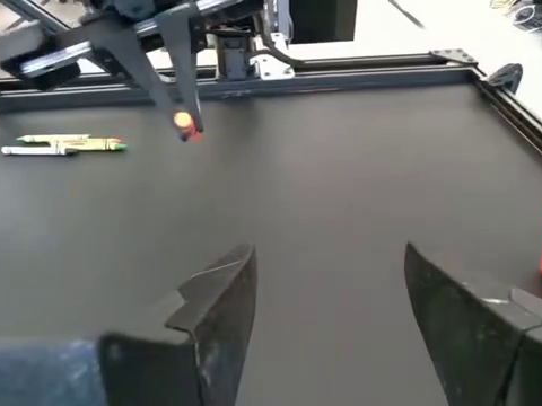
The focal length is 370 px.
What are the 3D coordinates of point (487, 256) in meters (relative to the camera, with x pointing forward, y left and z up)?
(0.308, -0.190, -0.047)

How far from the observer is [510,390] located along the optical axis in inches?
2.17

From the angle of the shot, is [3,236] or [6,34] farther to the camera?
[3,236]

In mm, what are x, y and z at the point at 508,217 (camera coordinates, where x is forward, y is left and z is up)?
(340, -231, -14)

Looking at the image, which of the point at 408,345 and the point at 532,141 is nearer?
the point at 408,345

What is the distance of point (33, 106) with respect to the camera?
0.547 meters

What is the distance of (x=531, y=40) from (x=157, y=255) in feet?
11.266

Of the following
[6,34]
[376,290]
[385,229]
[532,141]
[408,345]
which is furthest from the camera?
[532,141]

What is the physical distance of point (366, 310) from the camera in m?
0.281

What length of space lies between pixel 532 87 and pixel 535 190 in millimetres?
2324

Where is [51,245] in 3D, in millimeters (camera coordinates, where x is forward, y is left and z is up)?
(354, 202, -39)

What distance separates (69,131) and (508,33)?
11.236ft

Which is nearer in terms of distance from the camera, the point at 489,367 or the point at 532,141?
the point at 489,367

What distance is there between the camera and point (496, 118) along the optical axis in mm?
469

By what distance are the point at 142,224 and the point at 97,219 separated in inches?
1.90

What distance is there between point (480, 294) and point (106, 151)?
0.469m

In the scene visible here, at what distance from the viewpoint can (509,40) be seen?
2709 mm

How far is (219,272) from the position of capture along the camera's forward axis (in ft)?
0.272

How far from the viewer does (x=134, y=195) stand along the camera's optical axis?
1.309 ft

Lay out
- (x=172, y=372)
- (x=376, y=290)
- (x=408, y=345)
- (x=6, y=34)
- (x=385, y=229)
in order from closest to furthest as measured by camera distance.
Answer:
(x=172, y=372) → (x=6, y=34) → (x=408, y=345) → (x=376, y=290) → (x=385, y=229)

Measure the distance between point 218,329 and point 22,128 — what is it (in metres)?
0.566

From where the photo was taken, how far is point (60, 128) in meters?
0.511

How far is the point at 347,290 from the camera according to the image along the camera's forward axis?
0.295 m
